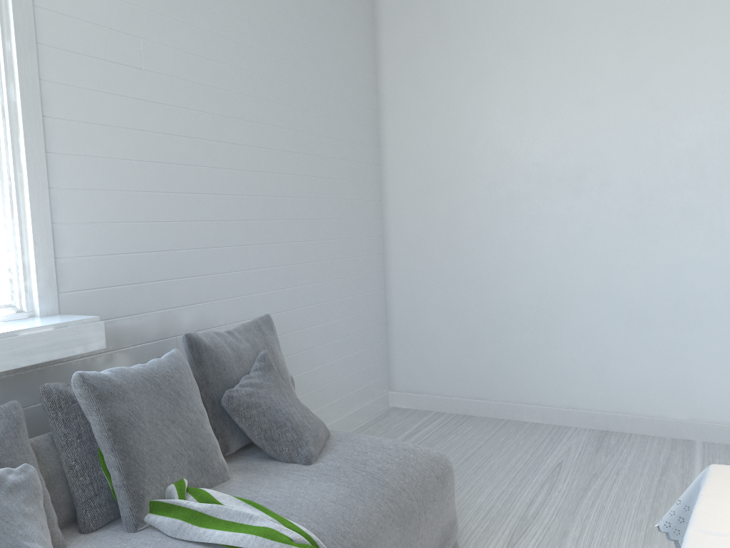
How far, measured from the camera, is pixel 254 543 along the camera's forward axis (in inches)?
78.8

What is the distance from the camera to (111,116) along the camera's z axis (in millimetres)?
2926

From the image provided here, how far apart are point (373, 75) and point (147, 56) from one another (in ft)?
7.97

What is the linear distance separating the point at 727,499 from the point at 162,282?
2.57m

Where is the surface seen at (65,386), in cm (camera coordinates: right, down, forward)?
(-110, 37, 232)

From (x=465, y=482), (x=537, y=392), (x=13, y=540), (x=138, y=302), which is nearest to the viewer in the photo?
(x=13, y=540)

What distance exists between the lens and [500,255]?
4853 mm

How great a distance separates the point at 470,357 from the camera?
5.05m

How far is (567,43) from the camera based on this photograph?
447 centimetres

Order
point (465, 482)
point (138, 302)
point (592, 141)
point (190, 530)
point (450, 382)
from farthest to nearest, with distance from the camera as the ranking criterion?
point (450, 382)
point (592, 141)
point (465, 482)
point (138, 302)
point (190, 530)

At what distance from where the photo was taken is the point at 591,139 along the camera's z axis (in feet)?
14.6

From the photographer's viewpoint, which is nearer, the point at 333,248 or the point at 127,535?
the point at 127,535

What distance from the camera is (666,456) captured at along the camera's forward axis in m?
4.05

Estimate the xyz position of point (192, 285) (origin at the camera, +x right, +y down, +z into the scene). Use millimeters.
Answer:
(-924, -2, 3392)

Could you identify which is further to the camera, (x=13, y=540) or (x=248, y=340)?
(x=248, y=340)

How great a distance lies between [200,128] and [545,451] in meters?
2.98

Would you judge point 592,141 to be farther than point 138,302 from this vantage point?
Yes

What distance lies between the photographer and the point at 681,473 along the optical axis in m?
3.77

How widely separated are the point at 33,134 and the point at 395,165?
310 centimetres

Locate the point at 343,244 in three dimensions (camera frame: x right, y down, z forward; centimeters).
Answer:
(-16, -31, 478)

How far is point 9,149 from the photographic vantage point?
8.31 ft

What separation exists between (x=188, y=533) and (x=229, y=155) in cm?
221

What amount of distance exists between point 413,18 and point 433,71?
1.52 ft
